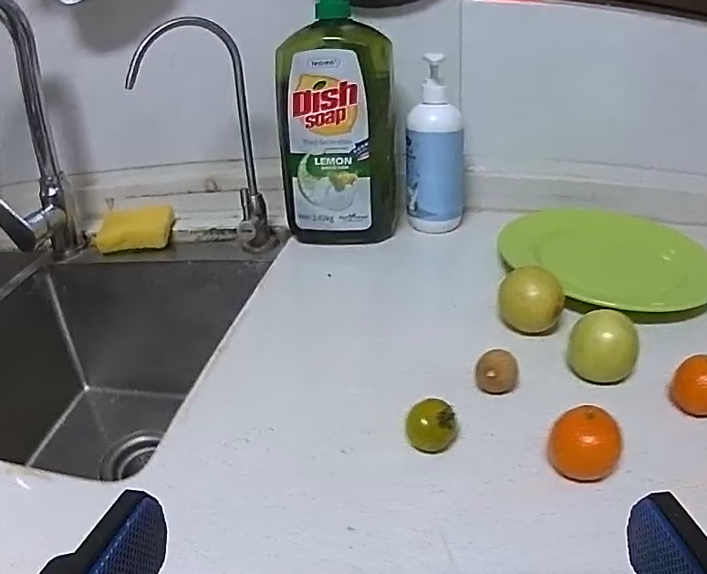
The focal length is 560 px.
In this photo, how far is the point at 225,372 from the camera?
39.0cm

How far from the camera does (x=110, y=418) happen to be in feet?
2.282

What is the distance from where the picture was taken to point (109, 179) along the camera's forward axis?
2.364 ft

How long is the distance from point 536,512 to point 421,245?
1.131 ft

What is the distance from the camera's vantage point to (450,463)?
0.974ft

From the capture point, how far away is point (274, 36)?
60.2 cm

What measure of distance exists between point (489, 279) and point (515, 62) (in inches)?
10.46

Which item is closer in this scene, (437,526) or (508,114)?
(437,526)

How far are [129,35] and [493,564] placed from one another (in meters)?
0.693

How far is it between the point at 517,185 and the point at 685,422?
0.382 metres

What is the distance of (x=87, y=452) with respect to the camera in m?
0.645

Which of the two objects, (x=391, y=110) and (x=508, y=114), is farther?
(x=508, y=114)

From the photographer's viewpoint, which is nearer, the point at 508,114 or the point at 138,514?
the point at 138,514

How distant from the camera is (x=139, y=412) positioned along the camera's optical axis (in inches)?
27.51

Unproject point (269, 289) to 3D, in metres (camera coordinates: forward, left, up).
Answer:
(0.496, 0.075, -0.002)

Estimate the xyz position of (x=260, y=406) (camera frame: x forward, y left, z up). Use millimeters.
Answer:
(353, 61, -76)

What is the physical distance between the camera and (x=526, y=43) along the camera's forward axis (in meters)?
0.562
